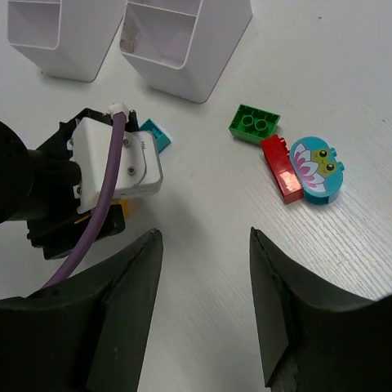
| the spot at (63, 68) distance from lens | 455 millimeters |
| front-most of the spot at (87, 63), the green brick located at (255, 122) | The green brick located at (255, 122) |
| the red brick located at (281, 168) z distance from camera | 305 millimeters |
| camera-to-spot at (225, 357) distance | 304 millimeters |
